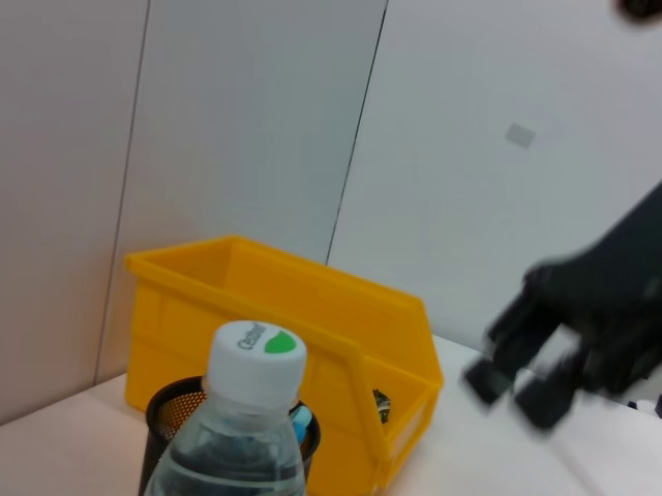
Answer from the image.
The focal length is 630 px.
(1) Identify the one closer to the camera: the point at (399,30) or the point at (201,262).
Solution: The point at (201,262).
(2) The point at (106,204) vs the point at (175,218), which is nearer the lens?
Solution: The point at (106,204).
(3) What is the distance between the camera and the point at (625,30)?
Solution: 70.1 cm.
(4) Is the gap between the camera and the point at (365,63) smaller than 33 cm? True or false?
Solution: False.
(5) Based on this photo, what's the distance between the point at (106,204) and the point at (453,481)?
Solution: 33.7 cm.
(6) Estimate depth: the point at (453,481).
Solution: 49.5 cm.
